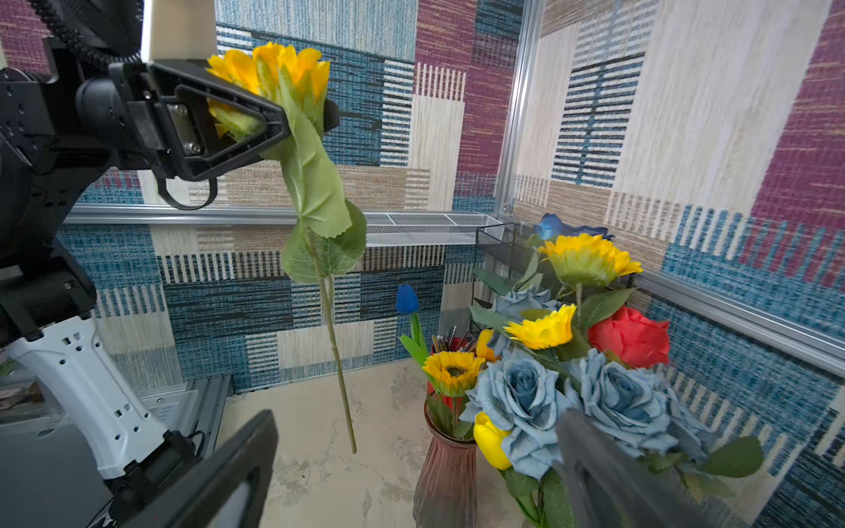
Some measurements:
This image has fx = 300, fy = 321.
Distance from the jaw tips to the bright blue rose at (515, 393) along the approach axis (millimeters)?
123 millimetres

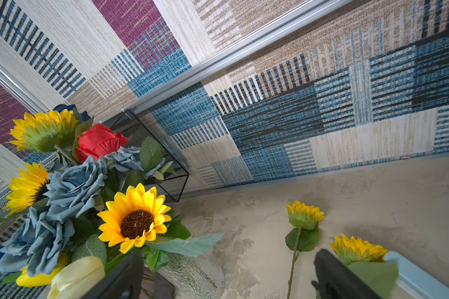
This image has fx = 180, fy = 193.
Distance from the jaw tips to the sunflower stem at (294, 256) along the approach axis (millimeters)?
204 millimetres

